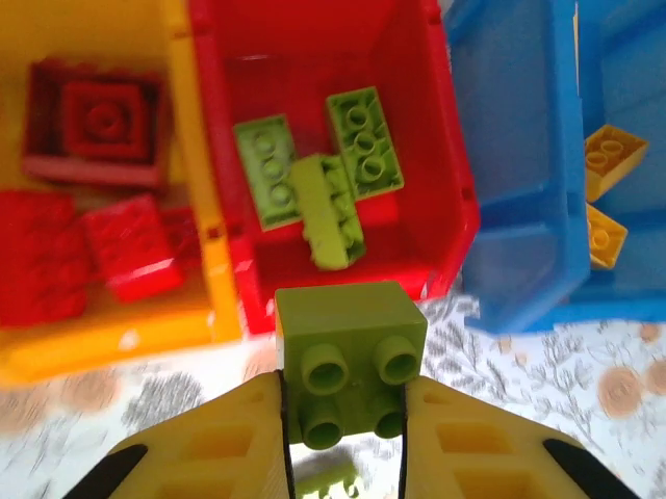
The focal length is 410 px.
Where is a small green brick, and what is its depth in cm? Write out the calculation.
Pixel: (264, 140)
Endpoints: (258, 119), (286, 224)
Apparent size = √((286 - 258)² + (224 - 119)²) = 109 px
Physical size ≈ 6.4 cm
Depth = focal length · physical size / apparent size = 410 · 6.4 / 109 = 24.1 cm
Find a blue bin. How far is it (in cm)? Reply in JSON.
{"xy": [512, 46], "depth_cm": 20.9}
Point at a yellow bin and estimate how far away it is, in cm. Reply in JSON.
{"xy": [121, 33], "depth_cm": 19.8}
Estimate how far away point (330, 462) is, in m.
0.258
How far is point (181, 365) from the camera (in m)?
0.241
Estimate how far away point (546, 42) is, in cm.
18.0
